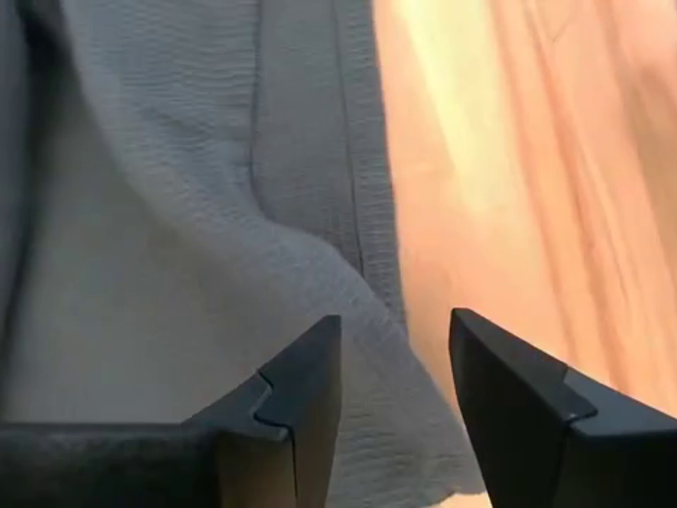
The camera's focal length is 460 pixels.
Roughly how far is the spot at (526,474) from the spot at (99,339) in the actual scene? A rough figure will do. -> 0.15 meters
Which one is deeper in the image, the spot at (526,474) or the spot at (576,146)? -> the spot at (576,146)
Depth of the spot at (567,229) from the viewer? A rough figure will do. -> 0.17 meters
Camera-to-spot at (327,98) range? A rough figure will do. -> 0.17 meters
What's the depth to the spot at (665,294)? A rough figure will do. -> 0.16 meters
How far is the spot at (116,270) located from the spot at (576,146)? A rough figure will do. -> 0.18 meters
